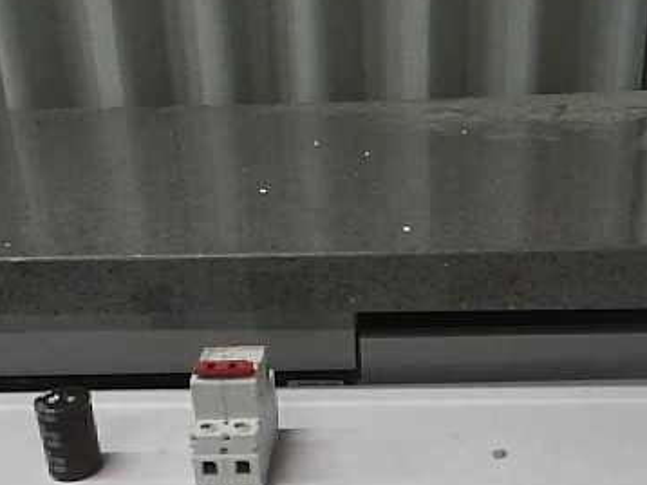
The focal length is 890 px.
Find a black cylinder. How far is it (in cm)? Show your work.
Position in the image: (65, 426)
Endpoints: (59, 388), (78, 480)
Span in the image = sqrt((78 - 59)^2 + (480 - 388)^2) = 94 px
Actual span: about 5.3 cm
Depth = focal length * actual span / span in the image = 890 * 5.3 / 94 = 50.2 cm
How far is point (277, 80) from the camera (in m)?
1.117
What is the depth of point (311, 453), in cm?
52.2
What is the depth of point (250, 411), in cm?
47.1
